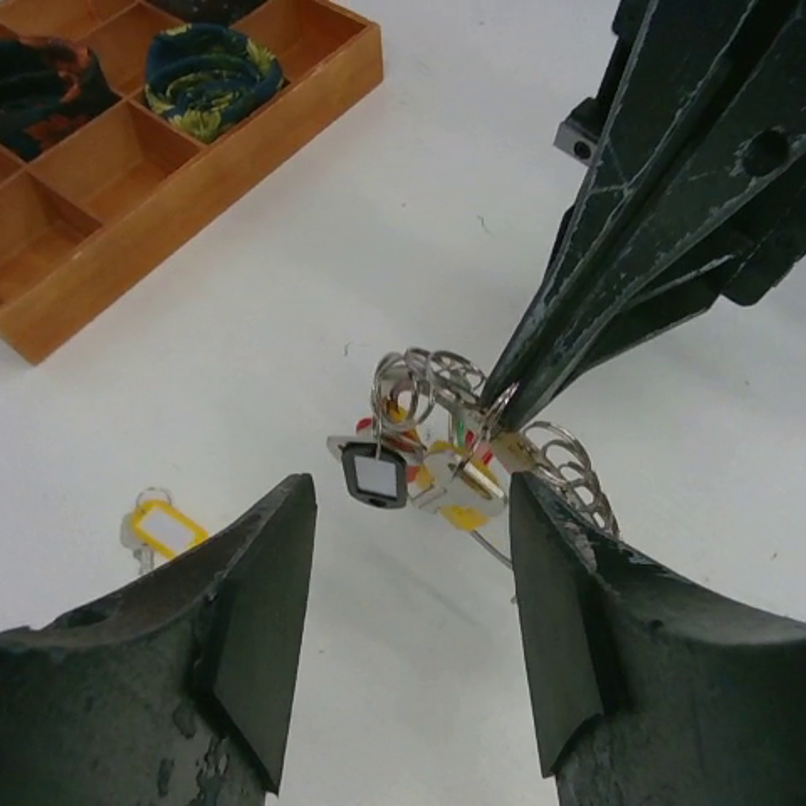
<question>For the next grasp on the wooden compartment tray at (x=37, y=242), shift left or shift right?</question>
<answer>left</answer>
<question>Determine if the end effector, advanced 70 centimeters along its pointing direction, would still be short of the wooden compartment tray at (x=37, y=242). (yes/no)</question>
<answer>no</answer>
